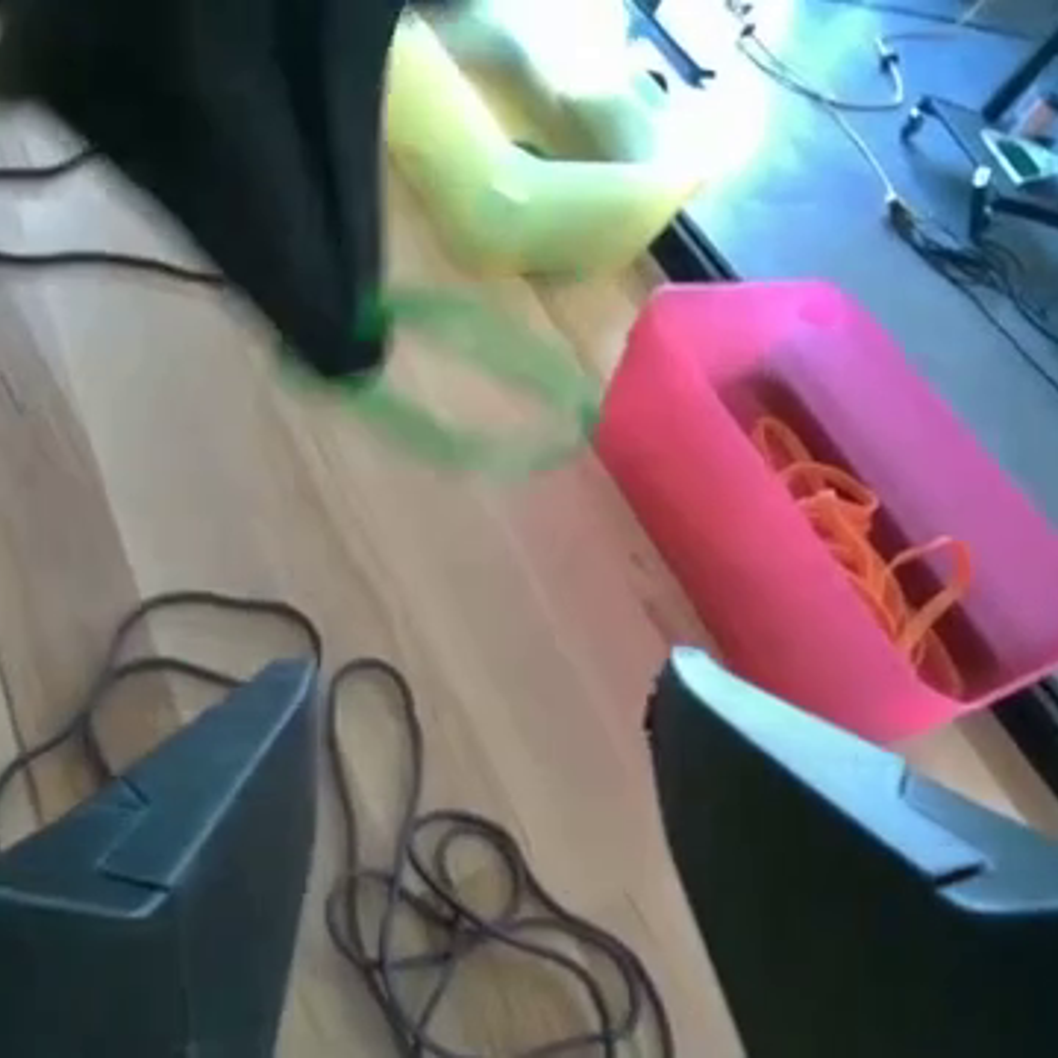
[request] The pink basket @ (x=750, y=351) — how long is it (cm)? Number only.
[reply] 20.5
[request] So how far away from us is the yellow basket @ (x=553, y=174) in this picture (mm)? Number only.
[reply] 402
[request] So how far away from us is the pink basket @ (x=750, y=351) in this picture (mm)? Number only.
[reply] 428
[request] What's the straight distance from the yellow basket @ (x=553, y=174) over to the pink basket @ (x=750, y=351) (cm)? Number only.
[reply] 11.9
